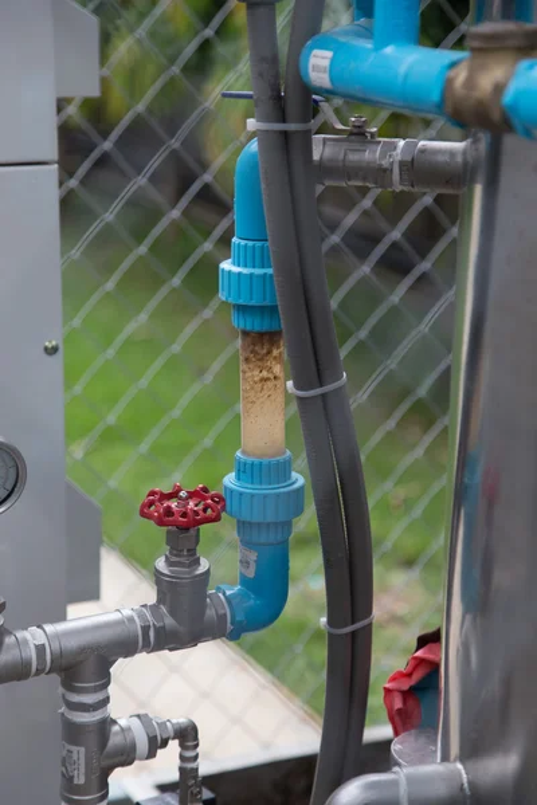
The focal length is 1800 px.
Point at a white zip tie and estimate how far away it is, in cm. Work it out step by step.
Pixel: (277, 126)
Opposite edges: (246, 125), (312, 128)
Span in the image = sqrt((312 - 246)**2 + (128 - 125)**2) = 66 px
Real span ~ 5.2 cm
Distance = focal length * real span / span in the image = 1800 * 5.2 / 66 = 141.8 cm
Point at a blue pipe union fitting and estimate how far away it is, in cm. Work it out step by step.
Pixel: (261, 538)
Opposite edges: (253, 631), (267, 459)
Span in the image = sqrt((267 - 253)**2 + (631 - 459)**2) = 173 px
Real span ~ 15.0 cm
Distance = focal length * real span / span in the image = 1800 * 15.0 / 173 = 156.1 cm
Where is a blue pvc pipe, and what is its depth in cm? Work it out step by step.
Pixel: (377, 71)
Opposite edges: (301, 57), (445, 82)
Span in the image = sqrt((445 - 301)**2 + (82 - 57)**2) = 146 px
Real span ~ 9.6 cm
Distance = focal length * real span / span in the image = 1800 * 9.6 / 146 = 118.4 cm
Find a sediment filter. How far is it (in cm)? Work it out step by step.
Pixel: (262, 395)
Opposite edges: (261, 333), (263, 458)
Span in the image = sqrt((263 - 261)**2 + (458 - 333)**2) = 125 px
Real span ~ 10.7 cm
Distance = focal length * real span / span in the image = 1800 * 10.7 / 125 = 154.1 cm
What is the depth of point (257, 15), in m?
1.377
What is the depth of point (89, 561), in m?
1.671
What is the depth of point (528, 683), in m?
1.163
